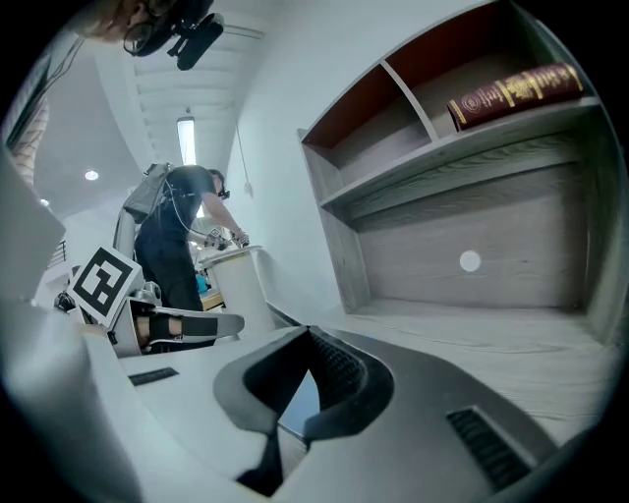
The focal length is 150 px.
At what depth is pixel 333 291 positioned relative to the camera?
66.6 centimetres

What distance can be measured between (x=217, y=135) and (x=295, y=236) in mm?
2094

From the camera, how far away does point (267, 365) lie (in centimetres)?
6.5

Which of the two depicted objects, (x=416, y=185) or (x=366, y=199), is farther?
(x=366, y=199)

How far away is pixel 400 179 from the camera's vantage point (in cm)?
29.3

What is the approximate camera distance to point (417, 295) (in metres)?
0.361

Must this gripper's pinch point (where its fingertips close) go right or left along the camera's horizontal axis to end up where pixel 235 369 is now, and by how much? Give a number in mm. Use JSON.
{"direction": "left", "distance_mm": 28}

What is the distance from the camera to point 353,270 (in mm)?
448

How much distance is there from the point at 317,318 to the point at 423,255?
35.1cm

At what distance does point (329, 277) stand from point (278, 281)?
2.120ft

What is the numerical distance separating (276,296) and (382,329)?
45.75 inches

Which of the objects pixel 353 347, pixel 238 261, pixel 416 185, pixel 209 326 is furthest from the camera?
pixel 238 261

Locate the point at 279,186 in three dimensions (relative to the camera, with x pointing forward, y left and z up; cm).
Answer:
(81.2, 19.5, 39.5)

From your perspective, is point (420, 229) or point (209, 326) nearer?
point (209, 326)

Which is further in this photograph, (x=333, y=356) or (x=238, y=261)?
(x=238, y=261)

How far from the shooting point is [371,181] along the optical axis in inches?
10.75

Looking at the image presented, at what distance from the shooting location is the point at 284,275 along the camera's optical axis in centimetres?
106.3

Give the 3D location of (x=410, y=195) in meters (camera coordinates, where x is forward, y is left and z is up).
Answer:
(0.303, -0.231, 0.140)

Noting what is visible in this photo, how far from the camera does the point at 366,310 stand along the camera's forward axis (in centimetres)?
40.9

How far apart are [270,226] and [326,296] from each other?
646mm

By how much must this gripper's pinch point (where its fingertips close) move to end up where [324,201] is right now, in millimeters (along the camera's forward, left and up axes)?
(273, -38, 190)

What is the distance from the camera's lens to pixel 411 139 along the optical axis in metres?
0.268

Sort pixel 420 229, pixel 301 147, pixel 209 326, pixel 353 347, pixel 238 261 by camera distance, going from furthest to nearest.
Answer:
1. pixel 238 261
2. pixel 301 147
3. pixel 420 229
4. pixel 209 326
5. pixel 353 347

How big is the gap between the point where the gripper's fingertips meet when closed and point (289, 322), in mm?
1287

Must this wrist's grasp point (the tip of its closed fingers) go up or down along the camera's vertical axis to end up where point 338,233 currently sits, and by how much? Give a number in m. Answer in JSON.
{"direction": "up", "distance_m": 0.113}

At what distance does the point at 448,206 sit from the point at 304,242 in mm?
614

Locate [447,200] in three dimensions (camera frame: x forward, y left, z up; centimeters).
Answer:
(25.4, -30.0, 11.8)
